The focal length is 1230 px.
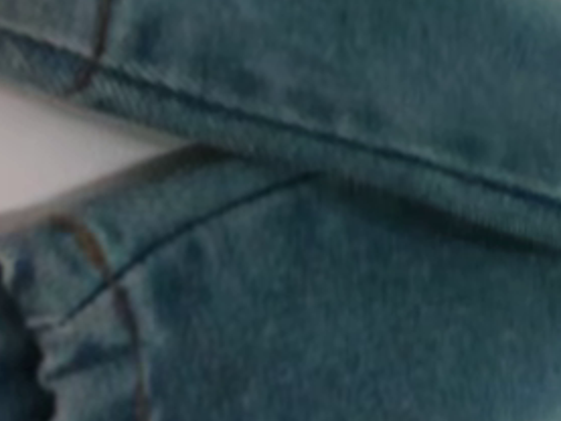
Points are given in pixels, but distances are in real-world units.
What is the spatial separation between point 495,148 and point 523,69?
0.110 ft

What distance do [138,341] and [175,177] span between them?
27mm

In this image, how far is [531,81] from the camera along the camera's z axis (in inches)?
9.47

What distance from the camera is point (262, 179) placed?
200 millimetres

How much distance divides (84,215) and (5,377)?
0.025 metres

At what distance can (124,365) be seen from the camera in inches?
6.96

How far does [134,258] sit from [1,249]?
2.1cm

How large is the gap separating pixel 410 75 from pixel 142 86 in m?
0.056

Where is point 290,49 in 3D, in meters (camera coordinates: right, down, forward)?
(0.002, -0.027, 0.205)

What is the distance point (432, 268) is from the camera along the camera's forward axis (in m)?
0.218

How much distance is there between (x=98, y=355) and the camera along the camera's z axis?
173 millimetres

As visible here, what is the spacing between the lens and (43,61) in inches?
6.96

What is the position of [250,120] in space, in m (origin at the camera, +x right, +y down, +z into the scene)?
(-0.005, -0.014, 0.194)

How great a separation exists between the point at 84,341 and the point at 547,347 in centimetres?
9.9

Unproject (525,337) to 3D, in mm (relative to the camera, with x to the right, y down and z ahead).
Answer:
(46, 24, 230)

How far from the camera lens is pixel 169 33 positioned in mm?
187

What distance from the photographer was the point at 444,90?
0.734ft

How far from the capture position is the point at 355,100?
8.17 inches
